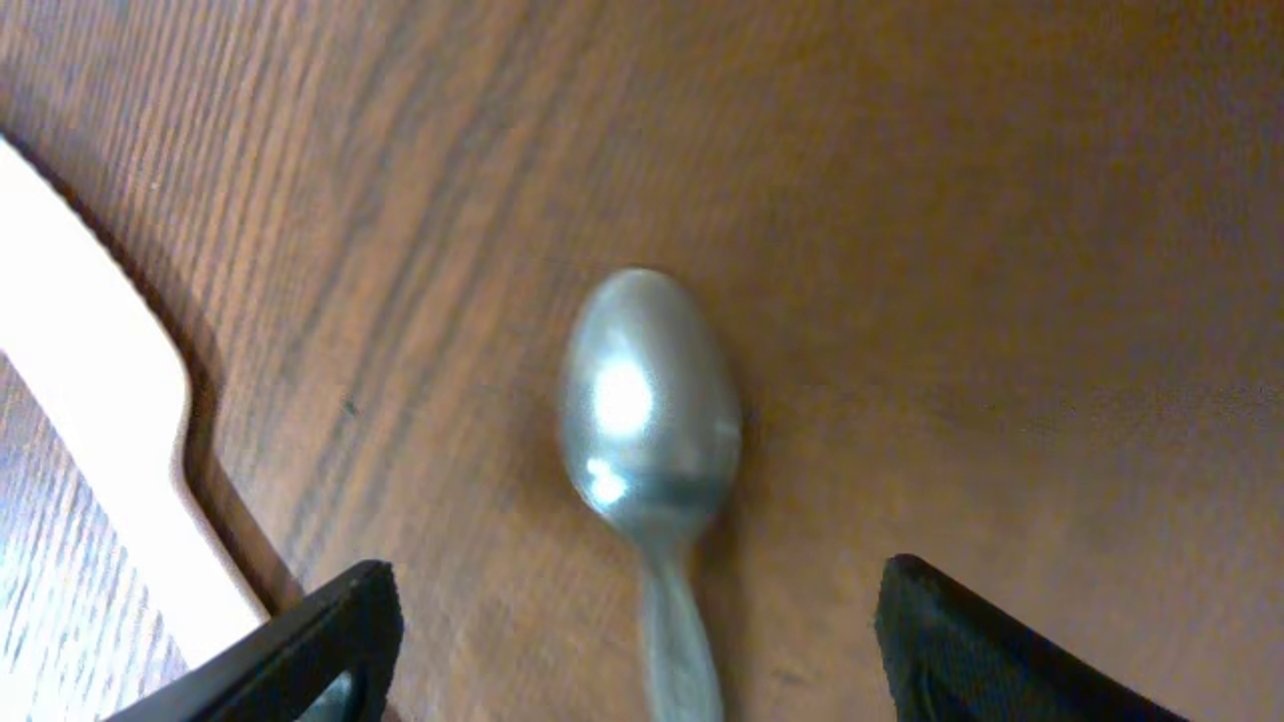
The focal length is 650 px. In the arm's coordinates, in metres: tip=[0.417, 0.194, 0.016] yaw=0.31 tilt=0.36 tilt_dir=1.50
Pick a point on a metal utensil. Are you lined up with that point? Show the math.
Metal utensil: pixel (649, 392)
Where the gripper would land: (622, 534)
Gap right in the image ≈ 0.004 m
Gap up in the image ≈ 0.026 m
Image right, in the arm's axes = (cos(yaw), sin(yaw)) = (cos(0.31), sin(0.31)) = (0.952, 0.305)
Image up, in the arm's axes = (-sin(yaw), cos(yaw)) = (-0.305, 0.952)
Move = gap right * image right + gap up * image up = 0.004 * (0.952, 0.305) + 0.026 * (-0.305, 0.952) = (-0.004, 0.026) m
Target = tip + move = (0.417, 0.194) + (-0.004, 0.026) = (0.413, 0.220) m
Distance to move = sqrt((-0.004)^2 + 0.026^2) = 0.026 m
Lined up (within 0.02 m)? 0.026 >= 0.02, so no
